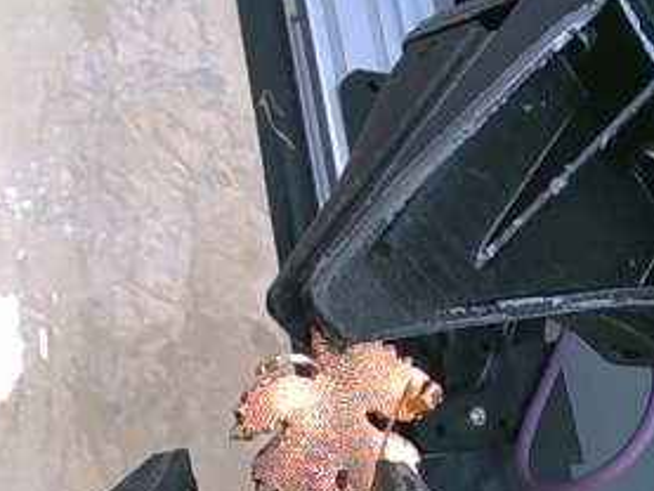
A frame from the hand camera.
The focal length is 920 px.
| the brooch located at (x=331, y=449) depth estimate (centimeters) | 14.1 |
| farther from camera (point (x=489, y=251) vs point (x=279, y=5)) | point (x=279, y=5) |
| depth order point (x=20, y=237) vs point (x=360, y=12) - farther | point (x=360, y=12) |
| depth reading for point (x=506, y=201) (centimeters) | 16.9 |
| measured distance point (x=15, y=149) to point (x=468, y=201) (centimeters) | 26.5 |
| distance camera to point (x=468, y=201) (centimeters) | 16.4 |
